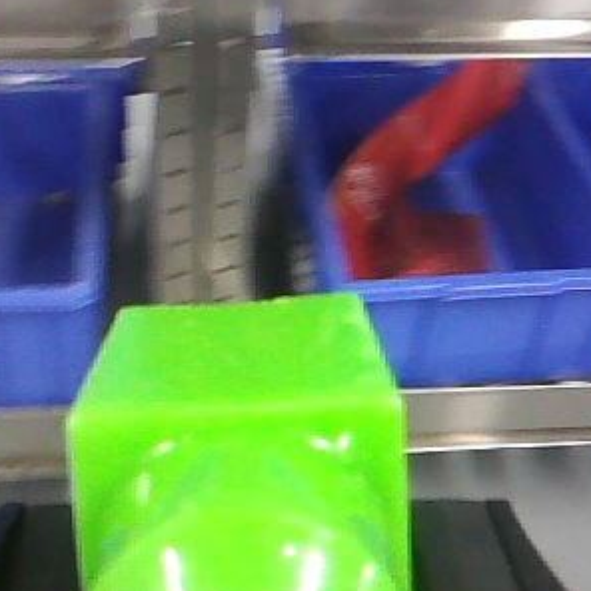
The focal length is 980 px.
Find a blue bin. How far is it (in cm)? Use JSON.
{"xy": [500, 324], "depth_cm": 99.3}
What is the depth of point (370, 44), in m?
0.73
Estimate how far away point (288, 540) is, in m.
0.09
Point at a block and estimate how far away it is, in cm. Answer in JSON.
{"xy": [230, 452], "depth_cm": 9.5}
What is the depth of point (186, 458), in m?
0.10
